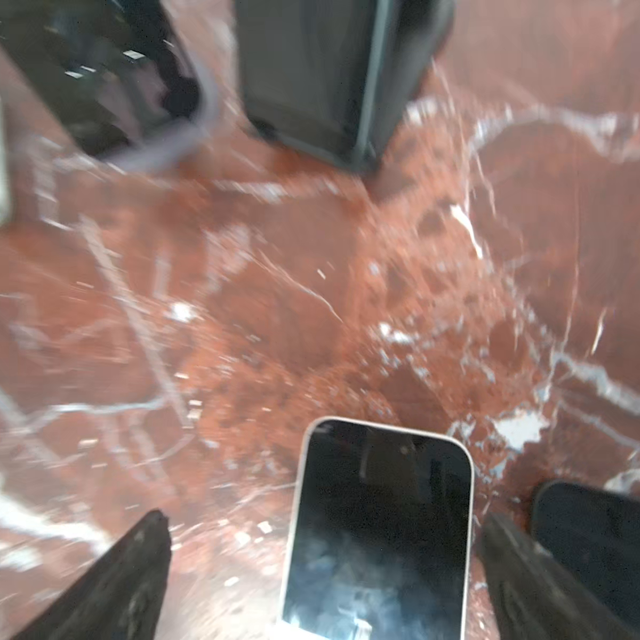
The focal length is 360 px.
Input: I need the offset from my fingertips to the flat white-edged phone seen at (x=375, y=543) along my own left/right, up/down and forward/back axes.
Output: Right 2.4 cm, down 5.5 cm, forward 3.3 cm.
